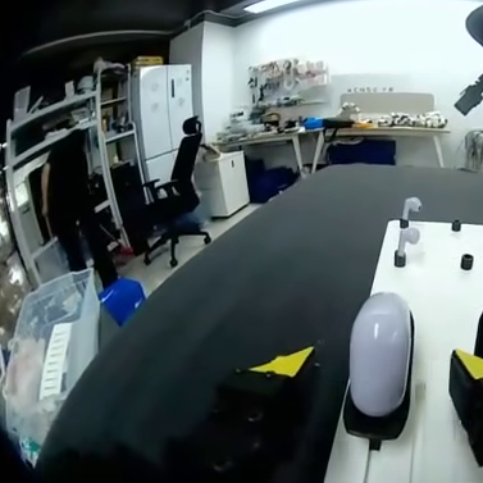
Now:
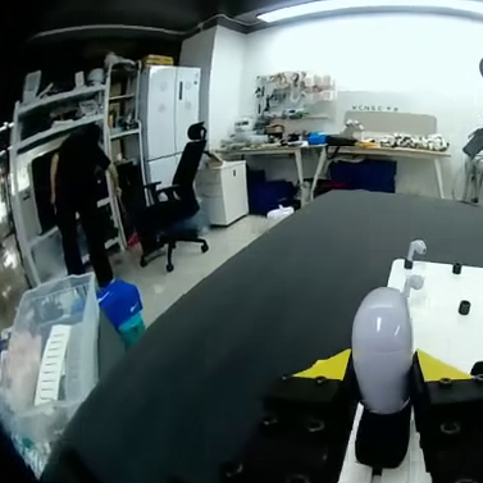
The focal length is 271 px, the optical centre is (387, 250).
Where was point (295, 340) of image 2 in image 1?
[281, 303]
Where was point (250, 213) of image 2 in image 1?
[251, 202]
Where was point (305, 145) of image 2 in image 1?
[302, 130]
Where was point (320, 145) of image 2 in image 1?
[318, 129]
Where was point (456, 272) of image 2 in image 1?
[456, 229]
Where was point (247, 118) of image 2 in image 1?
[242, 109]
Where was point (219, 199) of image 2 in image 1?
[219, 190]
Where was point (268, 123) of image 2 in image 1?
[263, 112]
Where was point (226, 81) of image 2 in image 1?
[217, 75]
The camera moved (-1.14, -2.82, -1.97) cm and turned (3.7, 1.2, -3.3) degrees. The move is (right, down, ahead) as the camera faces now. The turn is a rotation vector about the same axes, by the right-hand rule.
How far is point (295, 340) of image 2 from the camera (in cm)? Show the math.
In image 1: (281, 303)
Lens distortion: too large to triangulate
Depth ≈ 22.0 cm
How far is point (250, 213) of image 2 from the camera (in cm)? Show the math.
In image 1: (251, 202)
Lens distortion: too large to triangulate
Depth ≈ 276.4 cm
